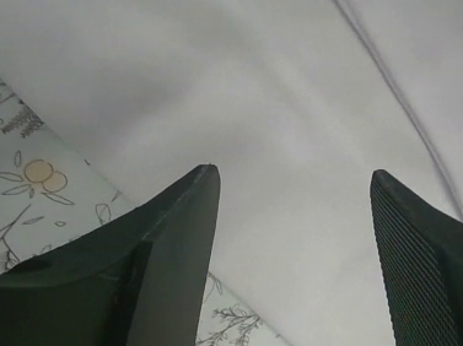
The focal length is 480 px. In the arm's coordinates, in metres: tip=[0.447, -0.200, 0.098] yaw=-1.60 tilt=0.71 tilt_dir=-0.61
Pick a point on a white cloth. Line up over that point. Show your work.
White cloth: at (163, 73)
Spot straight below the gripper: (215, 110)
Error right in the image: about -0.023 m
Error up in the image: about 0.019 m
Image right, in the arm's axes = (cos(yaw), sin(yaw)) = (cos(-1.60), sin(-1.60)) = (-0.029, -1.000)
Image up, in the arm's axes = (-sin(yaw), cos(yaw)) = (1.000, -0.029)
Move = error right * image right + error up * image up = -0.023 * (-0.029, -1.000) + 0.019 * (1.000, -0.029) = (0.020, 0.022) m
New position = tip + move = (0.447, -0.200) + (0.020, 0.022) = (0.467, -0.178) m
Length of the move = sqrt(0.020^2 + 0.022^2) = 0.030 m
Lined up before the move (within 0.02 m)? 0.030 >= 0.02, so no
